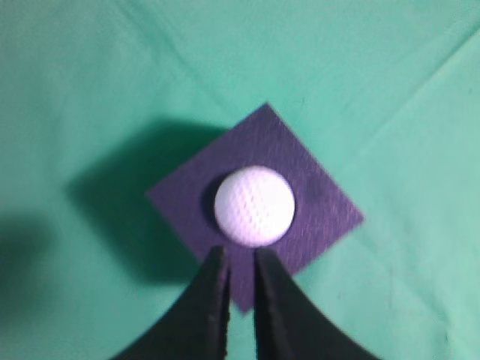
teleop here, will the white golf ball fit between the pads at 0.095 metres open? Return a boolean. true
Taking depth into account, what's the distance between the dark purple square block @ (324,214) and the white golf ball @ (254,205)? 0.04 metres
